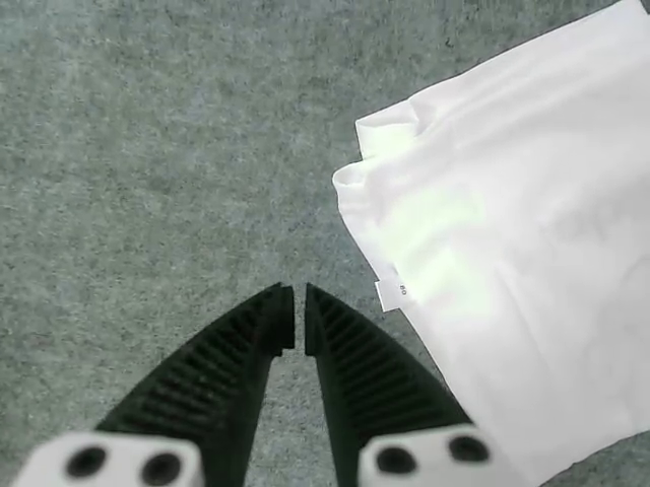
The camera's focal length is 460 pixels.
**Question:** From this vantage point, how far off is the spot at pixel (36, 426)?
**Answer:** Roughly 25.6 cm from the viewpoint.

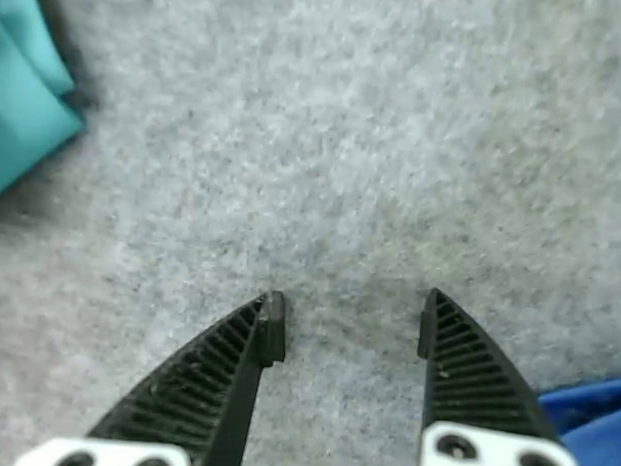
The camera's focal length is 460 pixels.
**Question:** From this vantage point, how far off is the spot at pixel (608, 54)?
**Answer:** Roughly 11.5 cm from the viewpoint.

